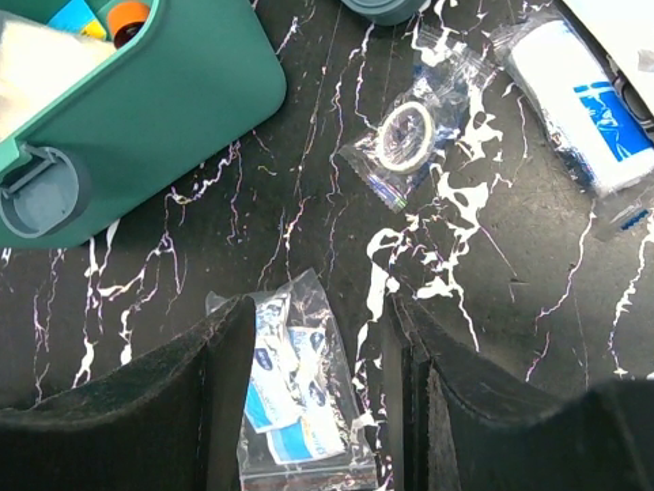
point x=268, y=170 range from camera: 32.7 cm
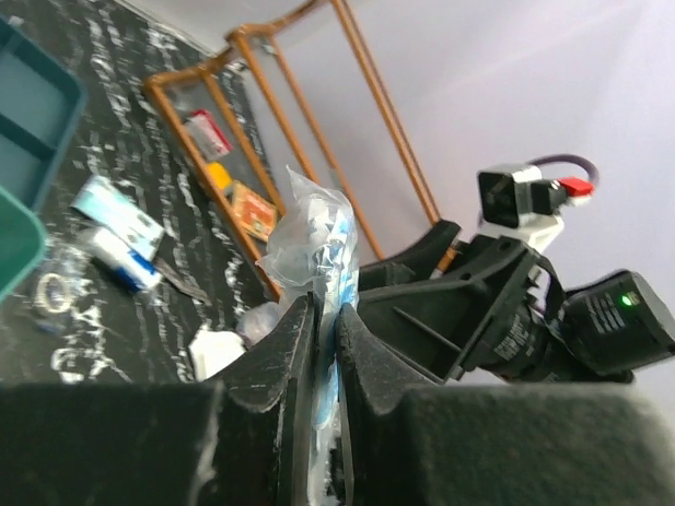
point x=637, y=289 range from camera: 27.2 cm
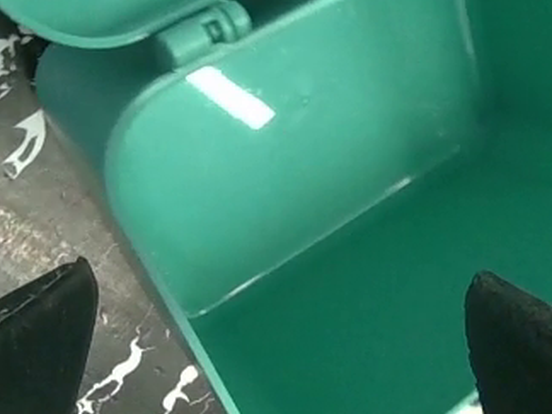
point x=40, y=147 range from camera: 26.0 cm
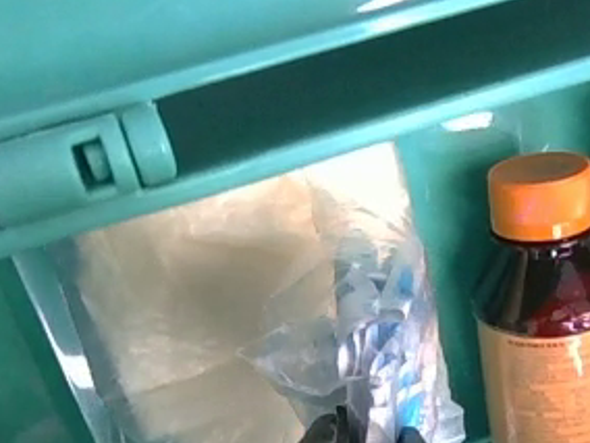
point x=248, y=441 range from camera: 19.1 cm
